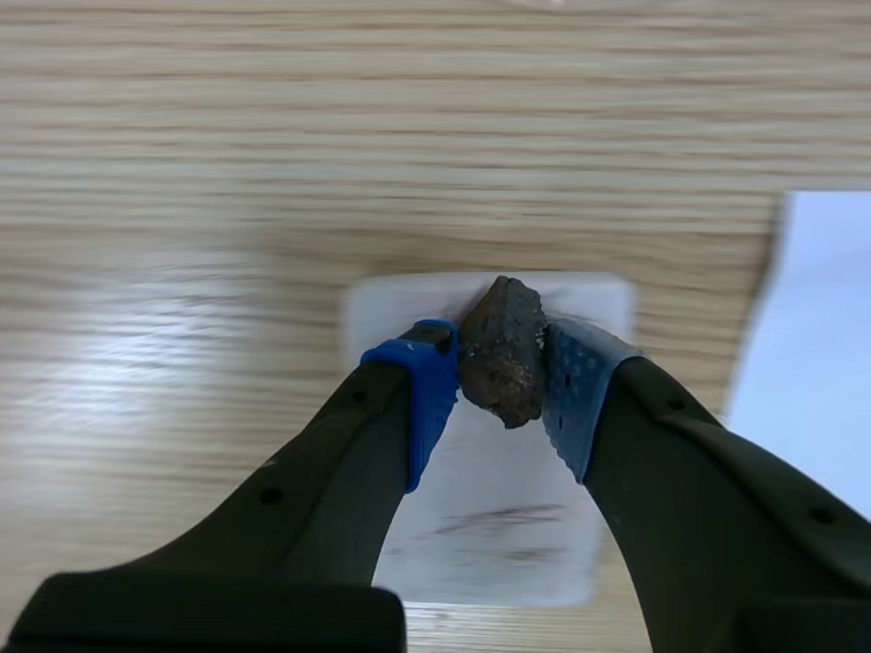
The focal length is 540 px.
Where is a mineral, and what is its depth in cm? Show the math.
Pixel: (501, 353)
Edges: (459, 350), (542, 353)
Span in the image = sqrt((542 - 459)^2 + (353 - 350)^2) = 83 px
True span: about 2.0 cm
Distance = focal length * true span / span in the image = 540 * 2.0 / 83 = 13.0 cm
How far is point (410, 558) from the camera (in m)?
0.147
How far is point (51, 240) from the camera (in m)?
0.125
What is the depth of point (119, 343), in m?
0.137
